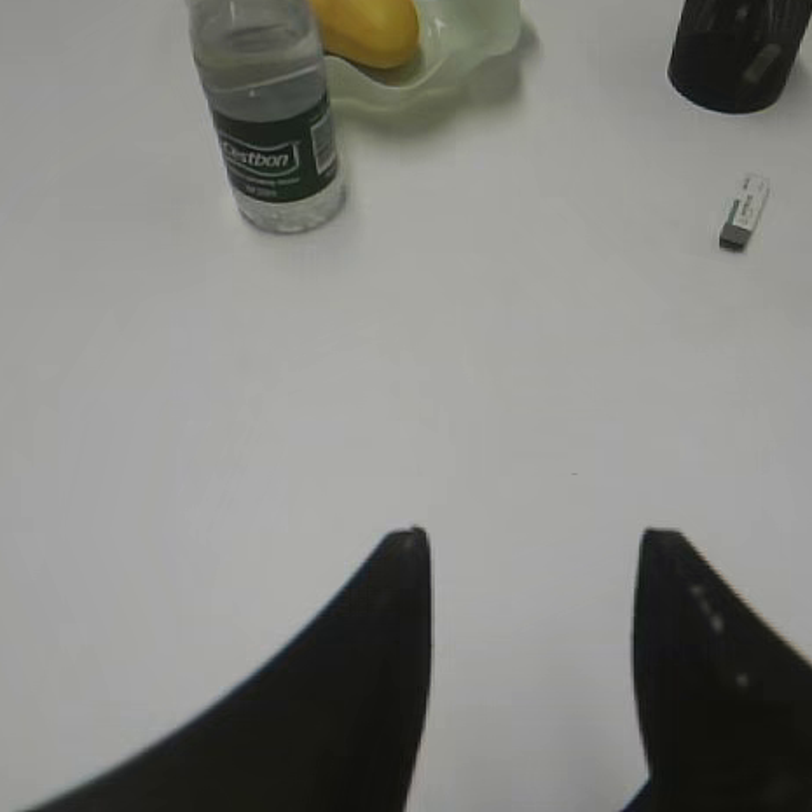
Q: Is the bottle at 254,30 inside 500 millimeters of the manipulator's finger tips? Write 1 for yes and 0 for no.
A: 1
